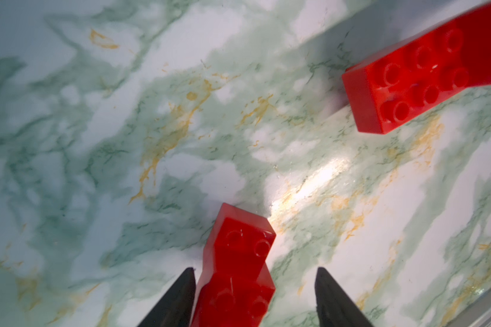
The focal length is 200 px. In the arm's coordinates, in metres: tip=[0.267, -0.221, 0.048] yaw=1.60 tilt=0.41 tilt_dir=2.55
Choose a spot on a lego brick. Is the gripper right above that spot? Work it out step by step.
Lego brick: at (233, 303)
Where the gripper would land: (251, 278)
Gap right in the picture ≈ -0.011 m
Gap up in the picture ≈ -0.001 m
Picture right, in the arm's axes = (cos(yaw), sin(yaw)) = (cos(1.60), sin(1.60)) = (-0.029, 1.000)
Picture up, in the arm's axes = (-sin(yaw), cos(yaw)) = (-1.000, -0.029)
Move = gap right × picture right + gap up × picture up = -0.011 × (-0.029, 1.000) + (-0.001) × (-1.000, -0.029) = (0.001, -0.011) m
Target = tip + move = (0.267, -0.221) + (0.001, -0.011) = (0.268, -0.232) m
Distance to move = √(0.001² + (-0.011)²) = 0.011 m
Lined up (within 0.02 m)? 0.011 < 0.02, so yes
